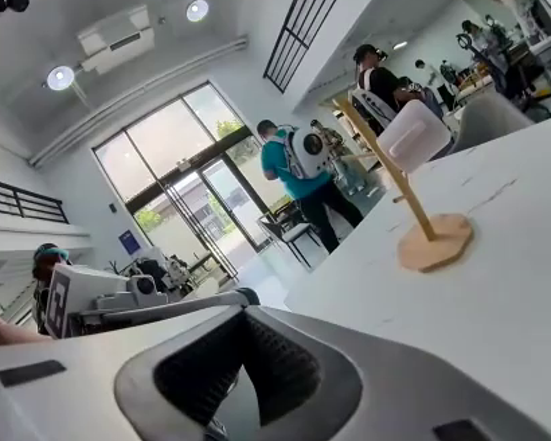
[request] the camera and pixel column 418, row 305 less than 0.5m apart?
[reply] Yes.
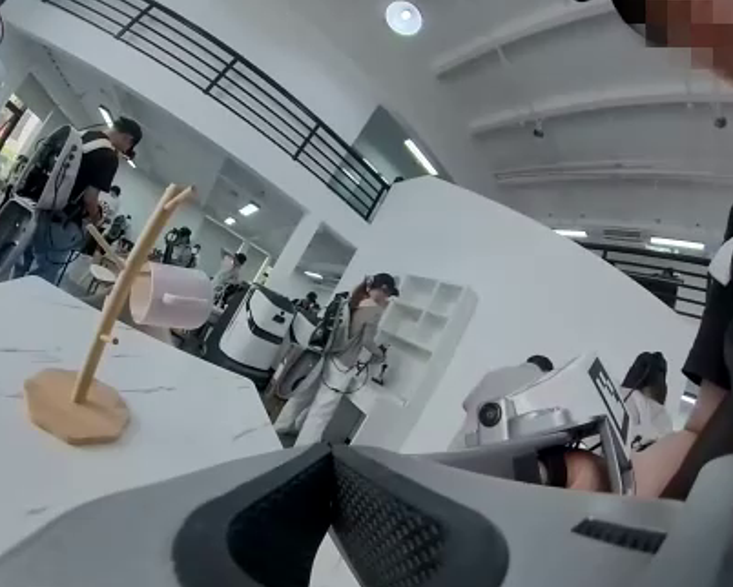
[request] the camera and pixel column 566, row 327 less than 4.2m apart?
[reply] Yes.
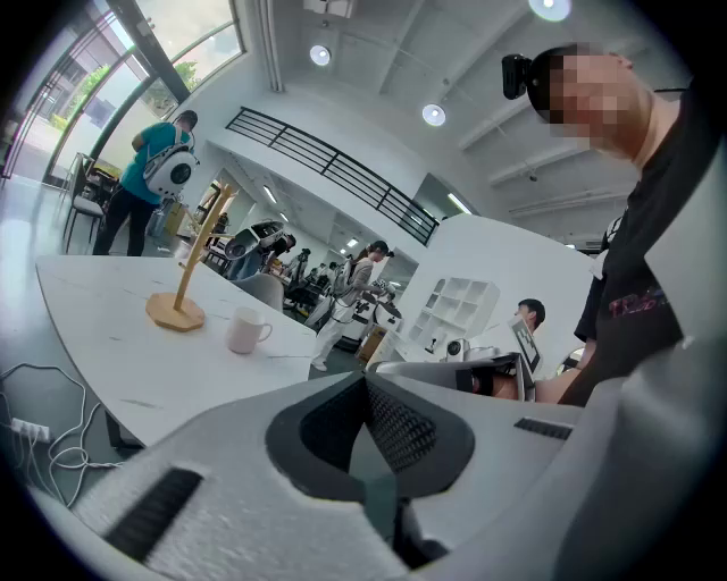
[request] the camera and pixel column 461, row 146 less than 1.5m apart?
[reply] No.
